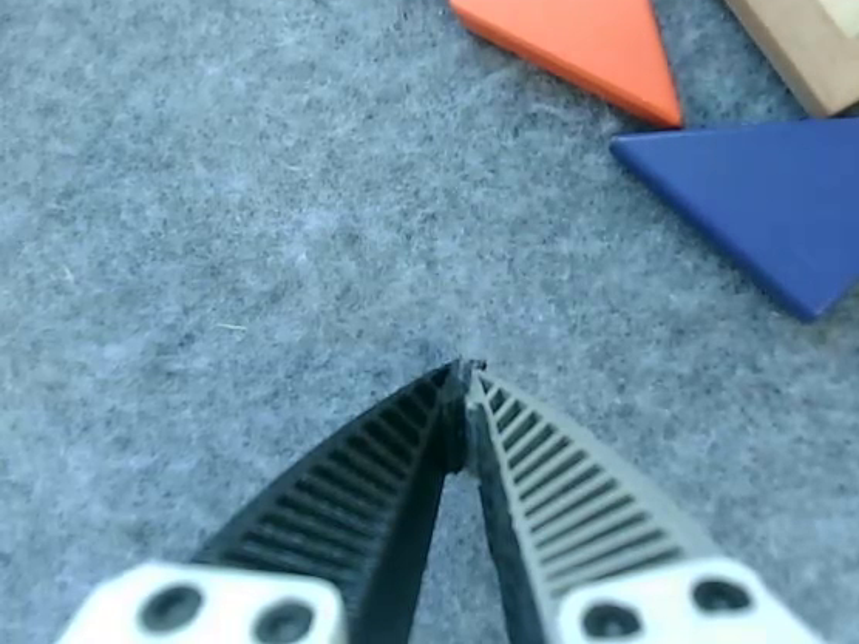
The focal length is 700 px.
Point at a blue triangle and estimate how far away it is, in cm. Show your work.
Pixel: (808, 199)
Edge pixels: (799, 123), (811, 318)
Span in the image = √((811 − 799)² + (318 − 123)²) = 195 px
Physical span ≈ 3.4 cm
Depth = focal length × physical span ÷ span in the image = 700 × 3.4 ÷ 195 = 12.2 cm
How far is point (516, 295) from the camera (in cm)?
13.6
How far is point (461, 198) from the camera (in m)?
0.14
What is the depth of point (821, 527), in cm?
12.4
